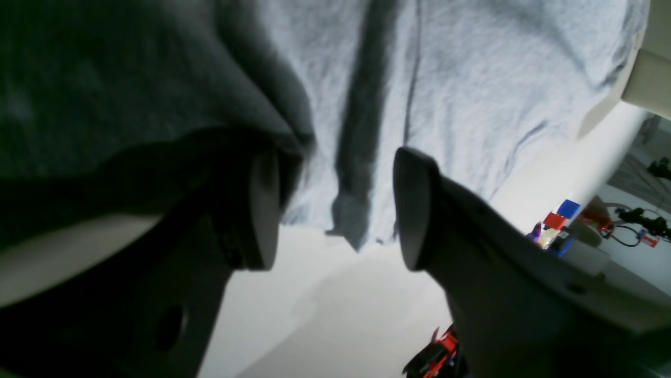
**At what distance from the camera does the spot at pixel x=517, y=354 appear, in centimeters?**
I'd say 6.2 cm.

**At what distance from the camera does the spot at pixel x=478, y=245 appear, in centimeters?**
I'd say 6.9 cm.

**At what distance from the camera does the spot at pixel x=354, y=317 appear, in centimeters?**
I'd say 24.0 cm.

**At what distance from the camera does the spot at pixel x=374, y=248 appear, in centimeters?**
I'd say 19.8 cm.

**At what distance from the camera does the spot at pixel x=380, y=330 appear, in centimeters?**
I'd say 30.0 cm.

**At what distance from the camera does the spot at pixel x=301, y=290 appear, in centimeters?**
I'd say 17.0 cm.

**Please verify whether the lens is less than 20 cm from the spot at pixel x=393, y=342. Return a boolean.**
false

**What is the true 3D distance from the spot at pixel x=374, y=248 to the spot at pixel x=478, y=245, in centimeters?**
Just about 13.2 cm.

